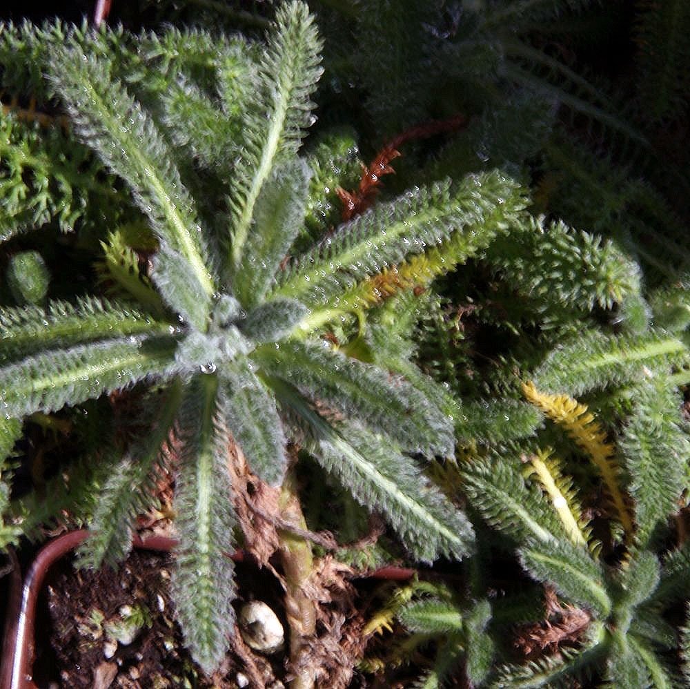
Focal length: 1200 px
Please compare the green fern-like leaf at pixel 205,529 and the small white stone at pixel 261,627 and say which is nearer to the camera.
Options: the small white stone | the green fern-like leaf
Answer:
the green fern-like leaf
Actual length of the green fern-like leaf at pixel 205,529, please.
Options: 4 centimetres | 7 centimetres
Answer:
4 centimetres
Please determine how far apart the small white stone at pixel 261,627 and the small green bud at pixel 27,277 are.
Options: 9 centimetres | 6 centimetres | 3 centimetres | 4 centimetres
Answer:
6 centimetres
